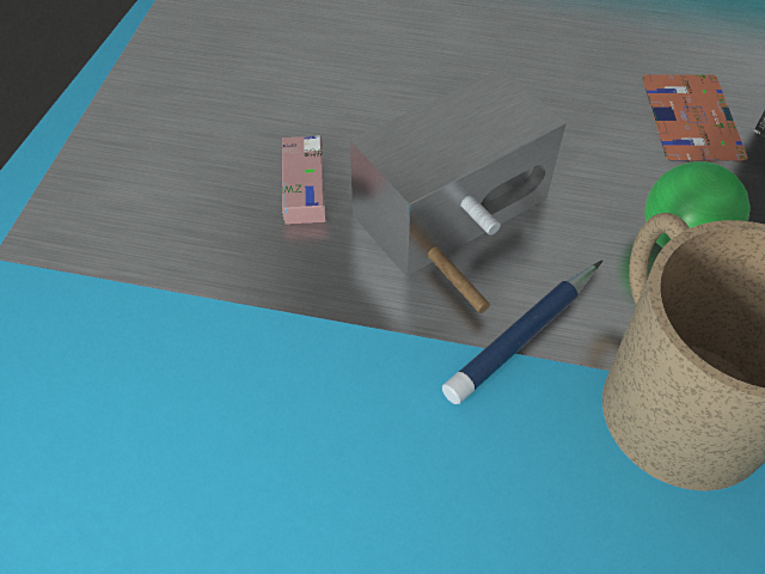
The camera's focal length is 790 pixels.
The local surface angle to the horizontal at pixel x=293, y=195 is 0 deg.
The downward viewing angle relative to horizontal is 54 deg.
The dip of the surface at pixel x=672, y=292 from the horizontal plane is 88 deg.
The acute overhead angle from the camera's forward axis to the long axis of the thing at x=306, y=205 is 4 deg.
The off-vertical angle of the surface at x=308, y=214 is 0 deg.
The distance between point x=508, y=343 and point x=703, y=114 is 24.9 centimeters.
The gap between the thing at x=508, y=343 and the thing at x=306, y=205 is 13.2 centimeters.
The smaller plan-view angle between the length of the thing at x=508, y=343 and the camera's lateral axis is 43 deg.
